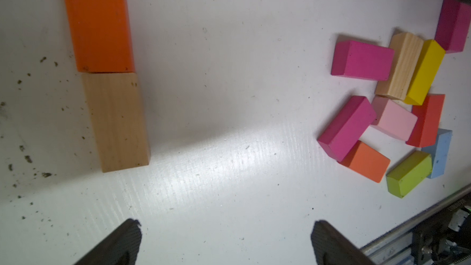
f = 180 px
[request] Homework: given the wrist camera view, must the robot's hand move up or down to point directly at the yellow block at pixel (433, 52)? Tell me briefly.
[reply] Up, in the image.
[request] What is the separation between the fingertips and the pink block at pixel (346, 128)? Tell me briefly.
[reply] Around 0.149 m to the pink block at pixel (346, 128).
[request] Left or right: which way must the jaws travel to line up with the wood block at pixel (113, 96)? Tell me briefly.
[reply] I'm going with left.
[request] Along the approach axis only, how far from the fingertips to the yellow block at pixel (433, 52)? Tell me briefly.
[reply] 0.141 m.
[request] How far does the hand need to go straight ahead to be even with the orange block at pixel (364, 159)? Tell me briefly.
[reply] 0.093 m ahead.
[request] Is the orange block at pixel (364, 159) further left than the gripper is?
[reply] nope
